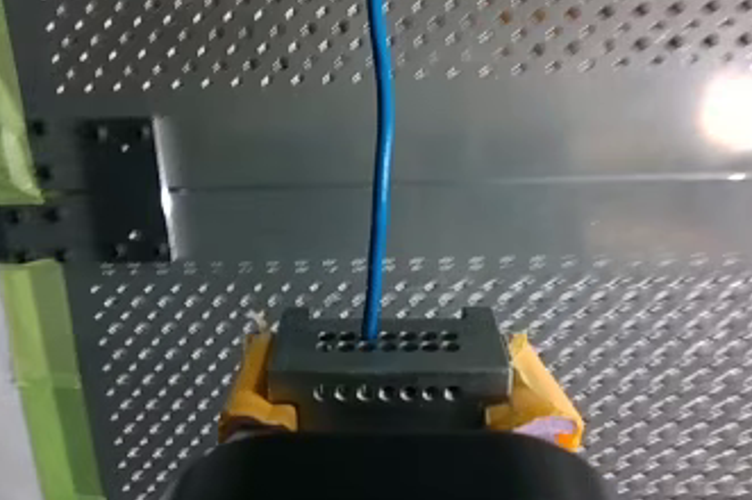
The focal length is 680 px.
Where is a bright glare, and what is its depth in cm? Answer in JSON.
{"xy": [746, 110], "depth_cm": 41.5}
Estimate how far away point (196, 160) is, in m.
0.46
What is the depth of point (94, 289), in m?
0.49
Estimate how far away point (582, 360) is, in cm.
46.5
